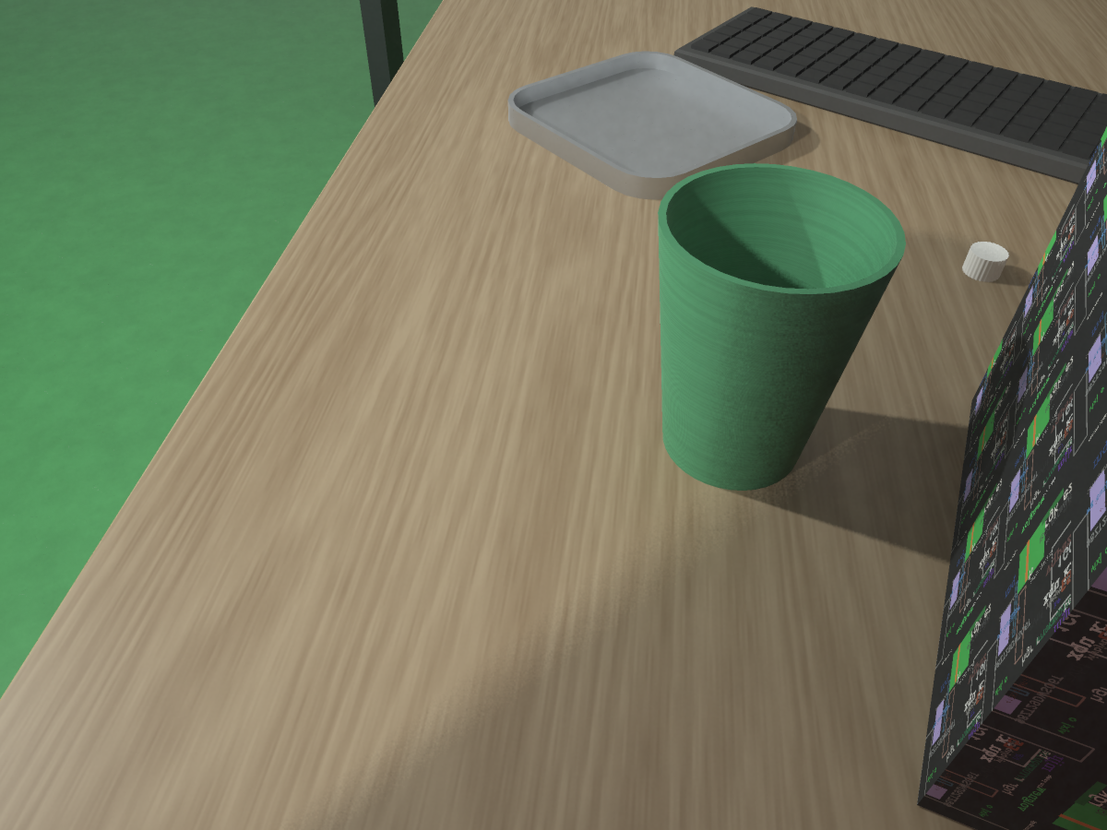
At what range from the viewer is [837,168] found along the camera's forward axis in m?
0.569

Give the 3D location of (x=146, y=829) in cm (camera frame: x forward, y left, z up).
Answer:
(26.1, 12.6, -12.8)

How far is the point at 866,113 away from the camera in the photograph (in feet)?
2.014

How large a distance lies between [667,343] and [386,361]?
0.156 meters

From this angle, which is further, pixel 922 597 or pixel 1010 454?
pixel 922 597

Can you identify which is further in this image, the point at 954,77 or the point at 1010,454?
the point at 954,77

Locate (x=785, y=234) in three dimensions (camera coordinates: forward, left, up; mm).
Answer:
(349, -96, 75)

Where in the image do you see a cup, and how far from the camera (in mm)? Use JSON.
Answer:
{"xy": [756, 337], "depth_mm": 292}

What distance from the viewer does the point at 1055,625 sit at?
197mm

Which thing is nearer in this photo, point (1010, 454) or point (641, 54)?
point (1010, 454)

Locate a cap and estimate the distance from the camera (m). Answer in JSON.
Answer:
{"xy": [985, 261], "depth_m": 0.468}

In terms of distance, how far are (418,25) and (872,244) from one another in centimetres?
287.5

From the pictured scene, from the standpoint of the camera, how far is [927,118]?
593mm

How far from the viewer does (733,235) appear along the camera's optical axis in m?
0.352

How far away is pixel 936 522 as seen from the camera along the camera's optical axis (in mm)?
351

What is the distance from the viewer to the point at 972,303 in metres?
0.461

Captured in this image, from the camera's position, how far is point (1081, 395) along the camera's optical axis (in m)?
0.234

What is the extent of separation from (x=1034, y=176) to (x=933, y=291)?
0.566ft

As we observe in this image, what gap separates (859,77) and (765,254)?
373 millimetres
